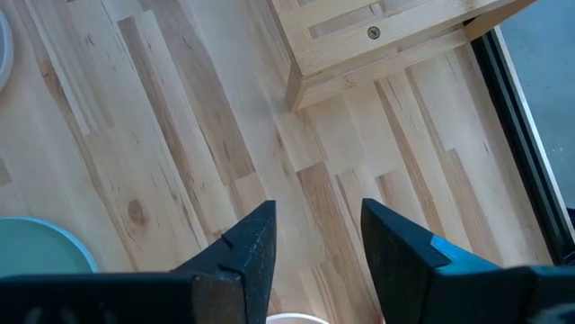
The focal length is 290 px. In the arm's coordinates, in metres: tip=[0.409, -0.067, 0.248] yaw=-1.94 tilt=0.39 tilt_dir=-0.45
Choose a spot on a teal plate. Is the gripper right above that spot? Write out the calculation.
Teal plate: at (42, 250)
Spot straight below the gripper: (294, 183)
Gap right in the picture ≈ -0.300 m
Gap up in the picture ≈ -0.081 m
Picture right, in the arm's axes = (cos(yaw), sin(yaw)) = (cos(-1.94), sin(-1.94)) = (-0.361, -0.933)
Picture up, in the arm's axes = (-sin(yaw), cos(yaw)) = (0.933, -0.361)
Move = gap right · picture right + gap up · picture up = -0.300 · (-0.361, -0.933) + (-0.081) · (0.933, -0.361) = (0.033, 0.309) m
New position = tip + move = (0.409, -0.067) + (0.033, 0.309) = (0.442, 0.242) m
Length of the move = √(0.033² + 0.309²) = 0.311 m
Lined up (within 0.02 m)? 0.311 ≥ 0.02, so no
